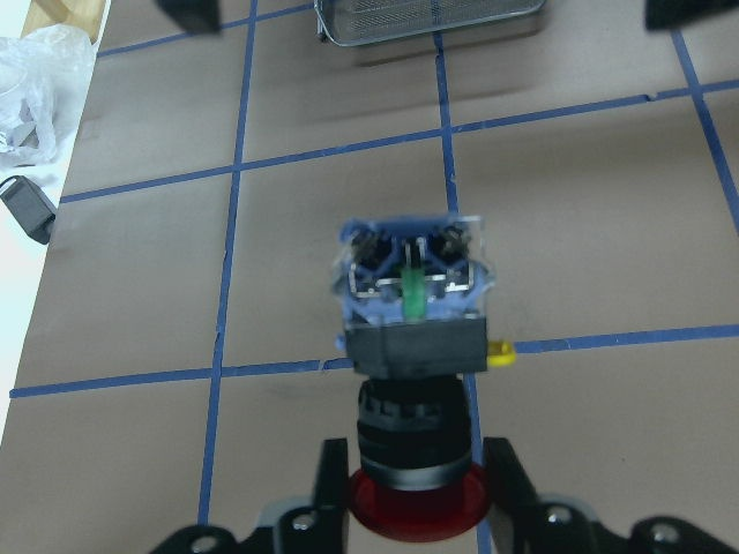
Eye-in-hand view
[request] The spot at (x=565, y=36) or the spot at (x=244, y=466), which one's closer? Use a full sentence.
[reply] Of the spot at (x=244, y=466) and the spot at (x=565, y=36), the one in front from the camera's view is the spot at (x=244, y=466).
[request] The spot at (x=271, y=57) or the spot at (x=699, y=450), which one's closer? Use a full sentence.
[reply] Of the spot at (x=699, y=450) and the spot at (x=271, y=57), the one in front from the camera's view is the spot at (x=699, y=450).
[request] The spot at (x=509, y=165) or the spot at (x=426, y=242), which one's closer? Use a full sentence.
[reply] Of the spot at (x=426, y=242) and the spot at (x=509, y=165), the one in front from the camera's view is the spot at (x=426, y=242).
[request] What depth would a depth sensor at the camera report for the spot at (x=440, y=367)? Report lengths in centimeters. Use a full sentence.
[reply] Looking through the camera, the spot at (x=440, y=367) is about 12.8 cm away.
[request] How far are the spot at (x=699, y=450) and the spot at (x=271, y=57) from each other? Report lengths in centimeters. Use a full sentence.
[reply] distance from the spot at (x=699, y=450) to the spot at (x=271, y=57) is roughly 61.3 cm
